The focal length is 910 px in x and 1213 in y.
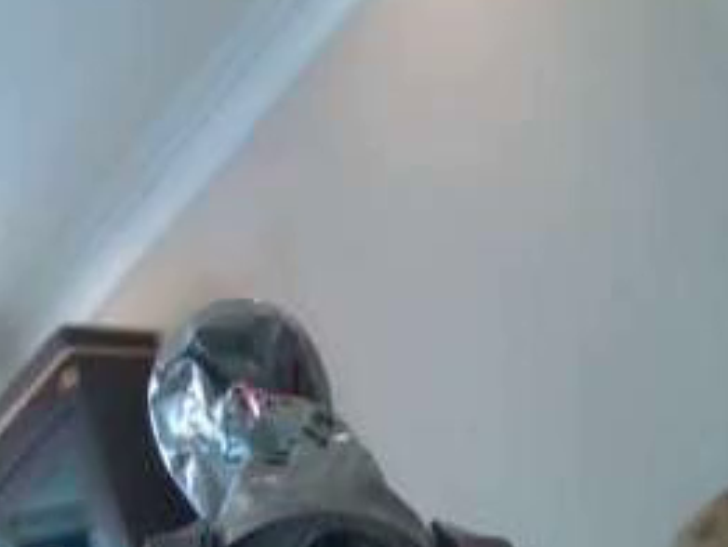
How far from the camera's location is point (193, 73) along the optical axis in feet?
8.984

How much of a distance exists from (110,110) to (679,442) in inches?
66.74

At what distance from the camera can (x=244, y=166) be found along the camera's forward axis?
2.757 meters

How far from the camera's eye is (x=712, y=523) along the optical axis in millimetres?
1807

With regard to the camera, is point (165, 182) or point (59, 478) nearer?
point (59, 478)

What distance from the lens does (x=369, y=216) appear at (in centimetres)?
251.5

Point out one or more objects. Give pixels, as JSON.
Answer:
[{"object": "crinkled silvery wrapper", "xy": [249, 408]}]

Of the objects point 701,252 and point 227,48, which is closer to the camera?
point 701,252

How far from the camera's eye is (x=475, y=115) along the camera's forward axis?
2.380 meters

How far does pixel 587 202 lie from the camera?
221.6 centimetres

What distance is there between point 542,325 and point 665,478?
1.239 ft

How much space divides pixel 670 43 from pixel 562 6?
0.270m

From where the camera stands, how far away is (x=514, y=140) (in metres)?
2.322

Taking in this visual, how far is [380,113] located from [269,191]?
0.401 meters

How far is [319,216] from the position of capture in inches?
102.18

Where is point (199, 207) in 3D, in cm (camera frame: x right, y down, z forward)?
(-52.5, -15.7, 282.8)

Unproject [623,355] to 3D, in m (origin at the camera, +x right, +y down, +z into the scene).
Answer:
(0.584, 0.140, 2.147)

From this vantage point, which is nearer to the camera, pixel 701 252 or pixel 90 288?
pixel 701 252
